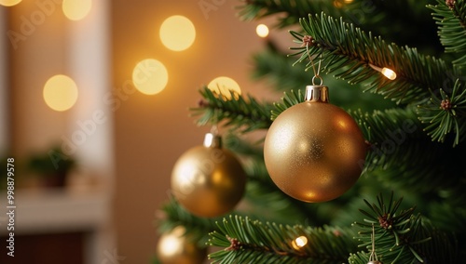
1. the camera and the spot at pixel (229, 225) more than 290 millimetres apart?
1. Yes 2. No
1
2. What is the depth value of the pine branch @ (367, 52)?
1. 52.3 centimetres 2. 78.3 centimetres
1
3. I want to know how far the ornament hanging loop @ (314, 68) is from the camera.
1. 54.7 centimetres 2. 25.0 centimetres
1
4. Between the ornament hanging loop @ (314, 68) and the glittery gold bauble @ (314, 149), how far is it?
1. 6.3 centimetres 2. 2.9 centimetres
1
